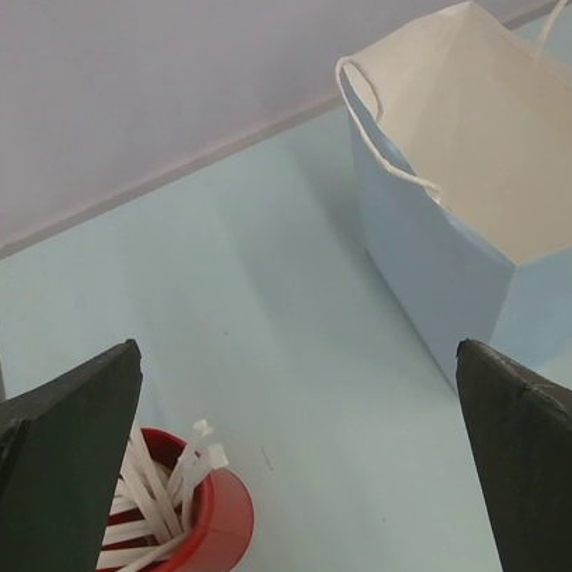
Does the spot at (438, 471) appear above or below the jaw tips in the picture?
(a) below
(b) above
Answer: a
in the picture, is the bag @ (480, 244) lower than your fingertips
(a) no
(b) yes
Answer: a
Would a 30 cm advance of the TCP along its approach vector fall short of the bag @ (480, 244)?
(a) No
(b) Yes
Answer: a
